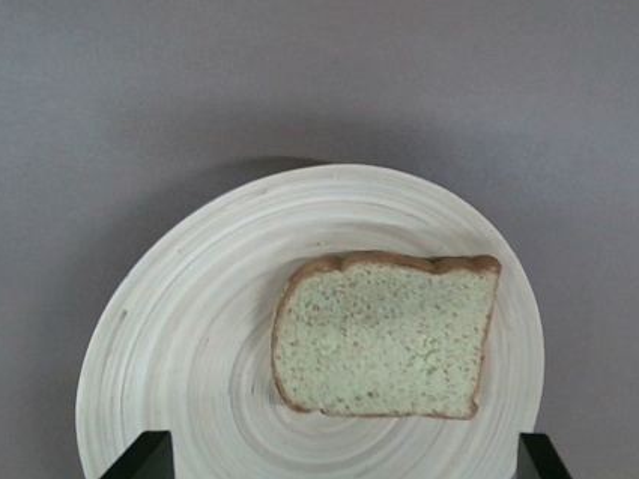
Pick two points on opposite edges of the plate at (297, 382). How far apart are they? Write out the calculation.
Actual size ≈ 30.1 cm
Opposite edges: (80, 382), (542, 382)
Apparent size = 542 - 80 = 462 px
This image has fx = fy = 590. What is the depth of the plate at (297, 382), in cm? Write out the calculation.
Distance from the camera = focal length × actual size / apparent size = 590 × 30.1 / 462 = 38.4 cm
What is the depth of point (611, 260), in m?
0.47
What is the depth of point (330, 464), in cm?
41.7
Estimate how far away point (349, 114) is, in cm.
38.0
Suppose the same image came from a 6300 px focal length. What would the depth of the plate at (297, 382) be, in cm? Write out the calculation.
Distance from the camera = focal length × actual size / apparent size = 6300 × 30.1 / 462 = 410.5 cm
